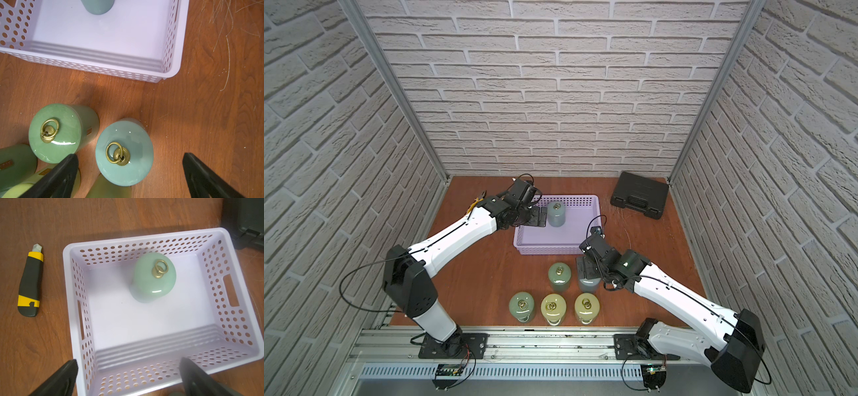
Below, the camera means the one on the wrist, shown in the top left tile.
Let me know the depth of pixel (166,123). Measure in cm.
23.0 cm
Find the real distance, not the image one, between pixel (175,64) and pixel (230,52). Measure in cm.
17.1 cm
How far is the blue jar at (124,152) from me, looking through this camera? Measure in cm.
13.9 cm
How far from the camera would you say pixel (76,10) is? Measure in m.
0.259 m
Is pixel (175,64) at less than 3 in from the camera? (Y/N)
N
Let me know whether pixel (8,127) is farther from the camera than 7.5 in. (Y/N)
Y
